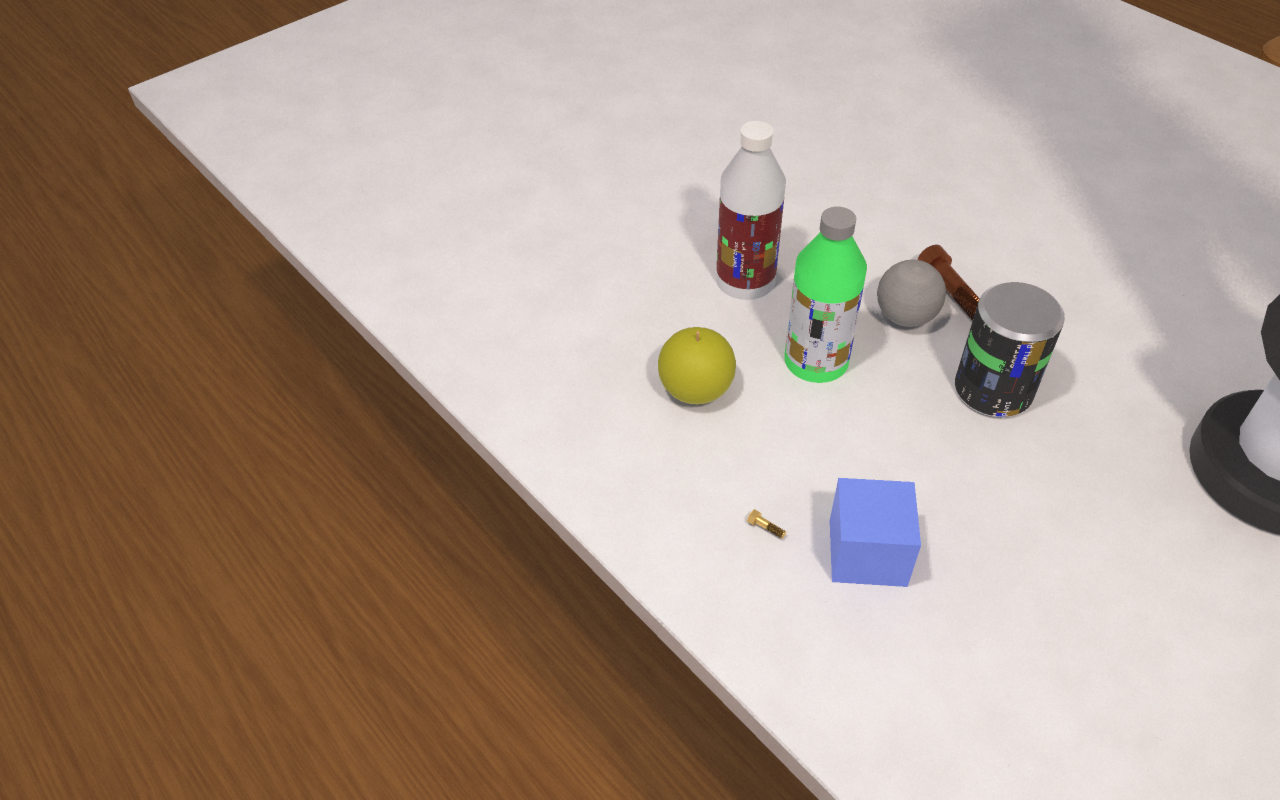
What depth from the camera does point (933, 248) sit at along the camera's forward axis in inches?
43.47

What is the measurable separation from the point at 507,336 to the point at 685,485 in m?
0.258

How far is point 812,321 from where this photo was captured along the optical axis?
0.968m

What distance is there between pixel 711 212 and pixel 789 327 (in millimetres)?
246

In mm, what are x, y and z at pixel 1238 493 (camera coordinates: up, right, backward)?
(-79, 506, -897)

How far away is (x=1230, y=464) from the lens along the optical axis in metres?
0.909

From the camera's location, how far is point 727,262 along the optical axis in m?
1.077

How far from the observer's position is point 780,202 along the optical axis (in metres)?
1.024

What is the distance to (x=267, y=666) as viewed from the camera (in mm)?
1541

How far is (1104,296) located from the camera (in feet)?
3.598

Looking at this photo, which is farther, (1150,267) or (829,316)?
(1150,267)

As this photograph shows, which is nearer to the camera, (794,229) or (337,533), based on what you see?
(794,229)

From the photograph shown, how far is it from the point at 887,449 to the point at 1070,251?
1.175ft

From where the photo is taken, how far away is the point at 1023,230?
1167 mm

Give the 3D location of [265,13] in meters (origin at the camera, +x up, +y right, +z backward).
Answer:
(1.005, -0.974, -2.759)

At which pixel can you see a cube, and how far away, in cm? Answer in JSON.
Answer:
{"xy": [874, 532], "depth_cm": 83.8}

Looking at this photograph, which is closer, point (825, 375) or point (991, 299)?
point (991, 299)

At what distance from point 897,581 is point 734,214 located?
15.06 inches

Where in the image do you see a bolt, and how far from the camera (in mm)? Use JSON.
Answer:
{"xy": [765, 523], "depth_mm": 909}
